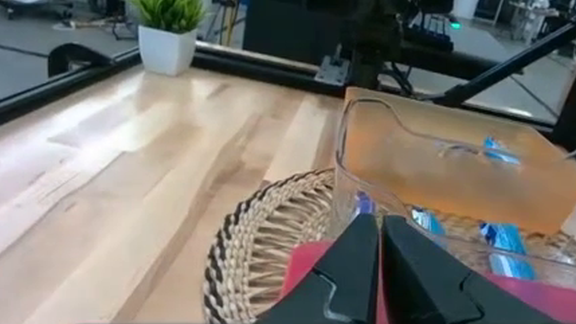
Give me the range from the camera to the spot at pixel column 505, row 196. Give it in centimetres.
about 42.0 centimetres

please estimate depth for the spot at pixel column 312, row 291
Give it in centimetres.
about 6.7 centimetres

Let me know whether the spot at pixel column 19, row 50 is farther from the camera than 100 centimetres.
yes

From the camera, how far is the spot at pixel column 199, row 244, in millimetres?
about 372 millimetres

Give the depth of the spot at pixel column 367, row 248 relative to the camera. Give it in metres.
about 0.083 metres

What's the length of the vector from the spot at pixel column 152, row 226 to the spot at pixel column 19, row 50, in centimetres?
about 256.2 centimetres

